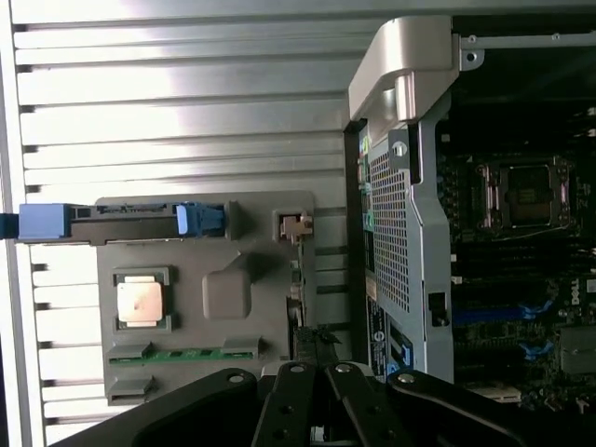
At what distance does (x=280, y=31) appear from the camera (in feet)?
1.210

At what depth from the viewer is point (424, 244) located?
0.210 meters

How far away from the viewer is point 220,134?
37.3cm

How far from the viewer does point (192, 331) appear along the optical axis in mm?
371

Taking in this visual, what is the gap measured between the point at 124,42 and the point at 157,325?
286 millimetres

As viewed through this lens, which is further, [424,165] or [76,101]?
[76,101]

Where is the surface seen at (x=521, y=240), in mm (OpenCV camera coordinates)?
(224, 13, 362)

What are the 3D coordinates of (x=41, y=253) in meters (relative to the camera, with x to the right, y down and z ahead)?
(-0.263, 0.027, 0.373)

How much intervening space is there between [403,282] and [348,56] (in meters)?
0.246

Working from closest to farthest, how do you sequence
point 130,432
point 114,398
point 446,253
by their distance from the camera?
point 130,432 → point 446,253 → point 114,398

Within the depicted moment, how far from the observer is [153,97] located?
0.370 metres

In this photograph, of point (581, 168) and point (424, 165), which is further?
point (581, 168)

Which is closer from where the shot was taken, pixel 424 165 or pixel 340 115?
pixel 424 165

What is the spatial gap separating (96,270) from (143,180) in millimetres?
105

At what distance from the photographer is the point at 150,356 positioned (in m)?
0.353

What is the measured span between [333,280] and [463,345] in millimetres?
144

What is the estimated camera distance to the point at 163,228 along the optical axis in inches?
8.60

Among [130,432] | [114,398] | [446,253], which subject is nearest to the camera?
[130,432]

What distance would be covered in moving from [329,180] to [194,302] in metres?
0.185

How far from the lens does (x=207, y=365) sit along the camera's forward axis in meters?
0.373

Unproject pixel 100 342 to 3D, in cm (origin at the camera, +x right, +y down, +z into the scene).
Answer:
(-20.4, 11.8, 37.6)

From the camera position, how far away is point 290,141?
37.5 cm

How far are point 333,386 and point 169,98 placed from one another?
0.353 meters
